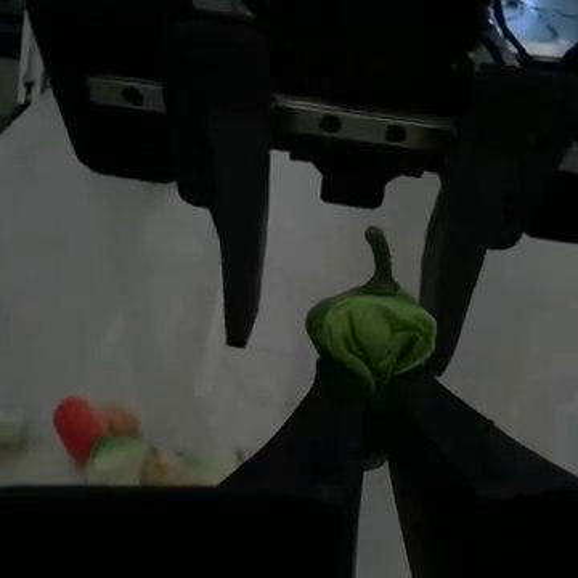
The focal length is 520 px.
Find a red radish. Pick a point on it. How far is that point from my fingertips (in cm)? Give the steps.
Where the fingertips would meet: at (375, 381), depth ~ 10.9 cm
Red radish: at (81, 426), depth ~ 20.1 cm
Ahead = object depth - fingertip depth = 20.1 - 10.9 = 9.2 cm
Right of the fingertips ~ -10.5 cm
Down from the fingertips ~ 3.3 cm
Straight-line distance = sqrt(ahead**2 + right**2 + down**2) = sqrt(9.2**2 + (-10.5)**2 + 3.3**2) = 14.3 cm
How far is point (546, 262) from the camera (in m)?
0.332
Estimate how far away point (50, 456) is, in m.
0.213
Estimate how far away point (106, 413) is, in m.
0.207
